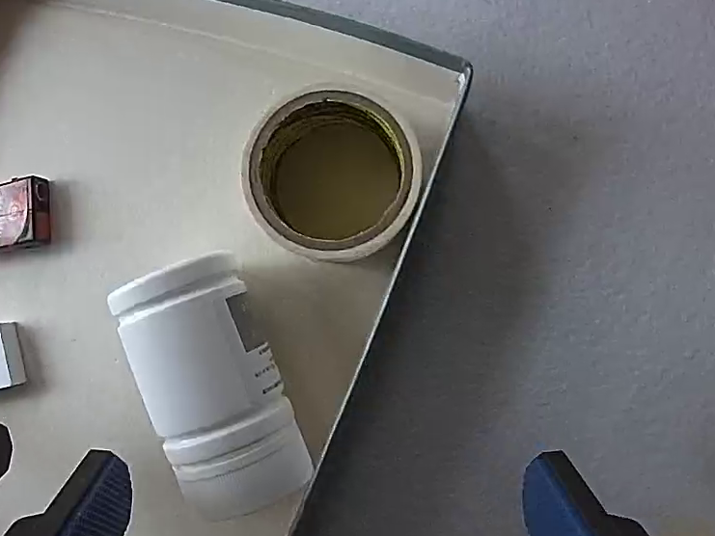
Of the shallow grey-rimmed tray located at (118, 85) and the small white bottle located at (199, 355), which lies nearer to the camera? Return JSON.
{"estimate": "small white bottle"}
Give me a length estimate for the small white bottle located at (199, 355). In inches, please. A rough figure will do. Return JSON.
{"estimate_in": 3}
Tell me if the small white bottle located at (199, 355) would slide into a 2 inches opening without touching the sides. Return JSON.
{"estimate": true}
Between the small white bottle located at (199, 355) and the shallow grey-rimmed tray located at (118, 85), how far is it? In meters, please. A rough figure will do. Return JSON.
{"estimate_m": 0.11}
